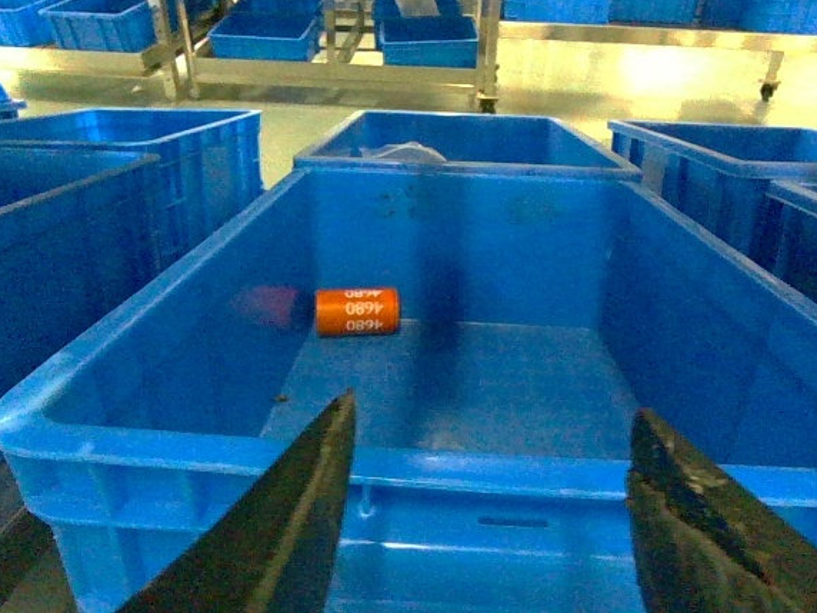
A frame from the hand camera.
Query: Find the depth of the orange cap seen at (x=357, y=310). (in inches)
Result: Close to 21.6 in.
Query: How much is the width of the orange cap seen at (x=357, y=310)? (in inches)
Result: About 1.7 in.
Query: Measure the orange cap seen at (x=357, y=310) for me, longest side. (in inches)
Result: My estimate is 3.2 in.
